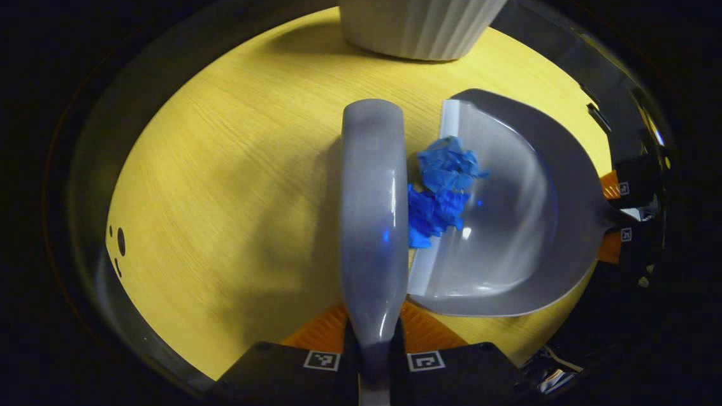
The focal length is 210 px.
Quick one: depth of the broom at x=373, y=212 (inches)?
3.7 in

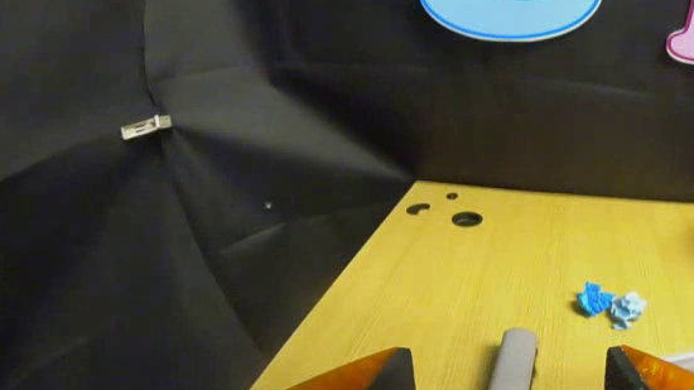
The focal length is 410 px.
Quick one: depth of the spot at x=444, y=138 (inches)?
25.2 in

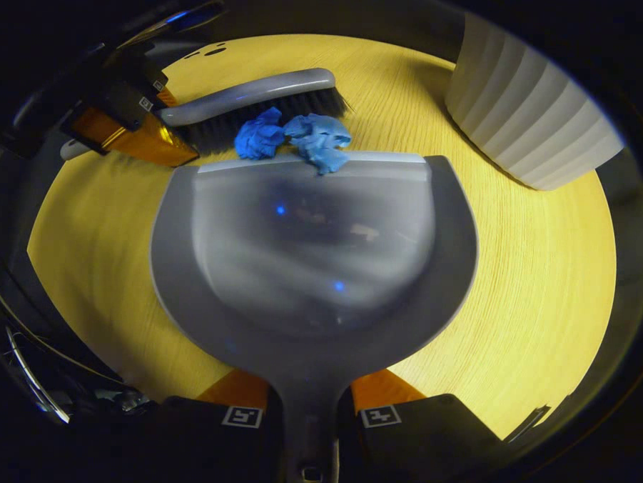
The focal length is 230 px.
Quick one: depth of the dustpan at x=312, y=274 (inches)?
5.9 in

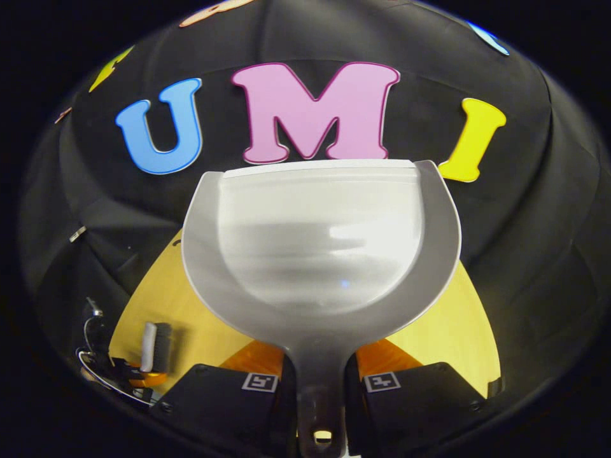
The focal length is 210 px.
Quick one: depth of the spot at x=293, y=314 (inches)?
5.0 in

